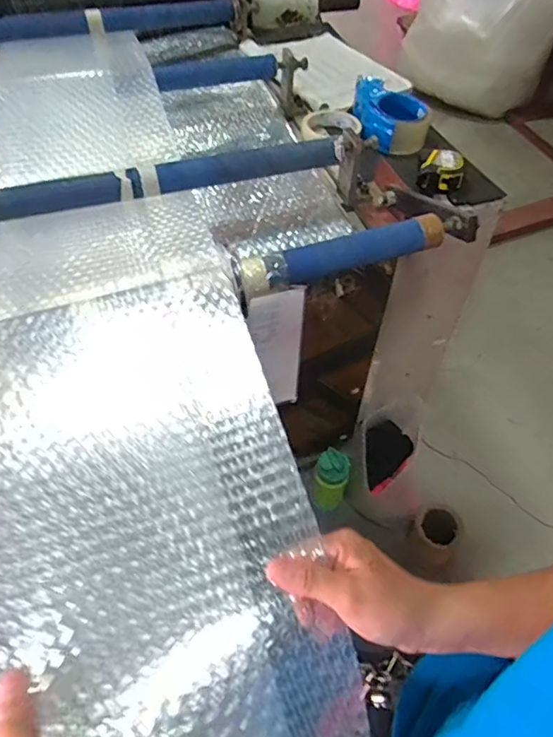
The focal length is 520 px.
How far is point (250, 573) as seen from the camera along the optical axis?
0.36 meters

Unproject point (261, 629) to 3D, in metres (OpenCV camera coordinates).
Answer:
(-0.009, 0.166, 0.348)

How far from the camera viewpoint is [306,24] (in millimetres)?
1091

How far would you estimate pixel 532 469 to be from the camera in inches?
50.41

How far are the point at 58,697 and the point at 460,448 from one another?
115.7cm

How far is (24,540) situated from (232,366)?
0.619 ft

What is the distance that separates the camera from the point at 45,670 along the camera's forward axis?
0.33 meters

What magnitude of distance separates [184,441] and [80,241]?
0.33 metres

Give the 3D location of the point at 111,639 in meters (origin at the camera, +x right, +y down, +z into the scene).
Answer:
(-0.102, 0.166, 0.339)

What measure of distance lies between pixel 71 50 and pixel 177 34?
271mm

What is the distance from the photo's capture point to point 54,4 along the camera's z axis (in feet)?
3.10

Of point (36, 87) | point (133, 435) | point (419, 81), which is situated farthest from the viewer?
point (419, 81)

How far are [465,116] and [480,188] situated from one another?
186.8 cm

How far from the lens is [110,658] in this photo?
13.18 inches

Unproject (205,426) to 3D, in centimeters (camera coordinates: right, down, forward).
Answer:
(-5.5, 4.4, 41.0)

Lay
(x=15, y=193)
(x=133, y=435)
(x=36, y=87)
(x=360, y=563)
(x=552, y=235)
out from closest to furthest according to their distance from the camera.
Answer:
1. (x=360, y=563)
2. (x=133, y=435)
3. (x=15, y=193)
4. (x=36, y=87)
5. (x=552, y=235)

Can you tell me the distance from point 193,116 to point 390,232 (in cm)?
48.9

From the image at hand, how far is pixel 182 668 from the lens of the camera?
33.5 cm

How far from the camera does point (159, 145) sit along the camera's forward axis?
66.4 centimetres

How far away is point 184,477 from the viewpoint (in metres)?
0.39

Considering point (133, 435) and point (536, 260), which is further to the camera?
point (536, 260)

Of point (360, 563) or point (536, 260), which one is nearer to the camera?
point (360, 563)

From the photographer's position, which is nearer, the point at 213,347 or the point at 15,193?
the point at 213,347
